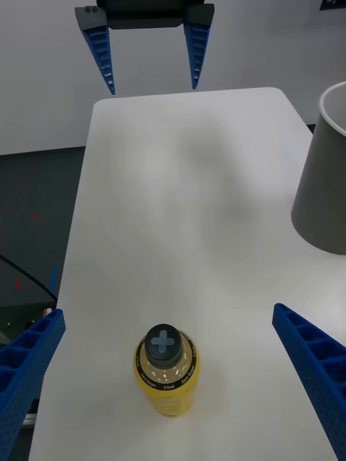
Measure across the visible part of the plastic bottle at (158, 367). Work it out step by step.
Real span ~ 5.9 cm
Edges: (133, 362), (197, 377)
Span in pixels = sqrt((197 - 133)**2 + (377 - 362)**2) = 66 px
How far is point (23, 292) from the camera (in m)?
1.34
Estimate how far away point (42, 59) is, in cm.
153.8
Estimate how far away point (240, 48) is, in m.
1.63
